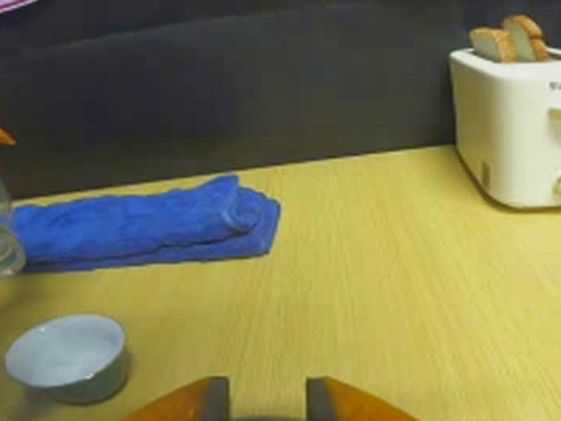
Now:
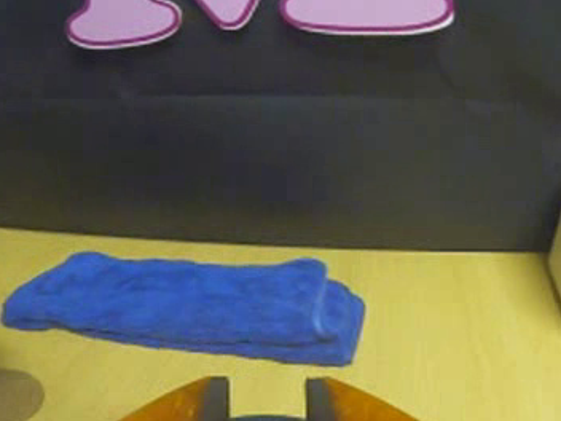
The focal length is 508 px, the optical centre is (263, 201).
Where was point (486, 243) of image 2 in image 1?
[397, 142]
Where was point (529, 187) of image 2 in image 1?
[417, 81]
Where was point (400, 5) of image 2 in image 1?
out of view
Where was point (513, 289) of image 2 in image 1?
[424, 171]
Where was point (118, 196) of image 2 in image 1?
[37, 153]
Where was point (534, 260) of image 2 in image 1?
[444, 150]
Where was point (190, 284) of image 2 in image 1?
[110, 213]
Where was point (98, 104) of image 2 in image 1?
[2, 69]
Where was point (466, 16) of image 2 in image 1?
out of view
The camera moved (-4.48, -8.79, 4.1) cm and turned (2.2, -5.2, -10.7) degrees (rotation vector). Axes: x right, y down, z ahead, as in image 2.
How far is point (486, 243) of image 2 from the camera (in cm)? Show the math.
Same point in image 1: (397, 142)
Lens distortion: too large to triangulate
Estimated depth ≈ 56.5 cm
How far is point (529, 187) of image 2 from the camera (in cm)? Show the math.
Same point in image 1: (417, 81)
Lens distortion: too large to triangulate
Estimated depth ≈ 50.7 cm
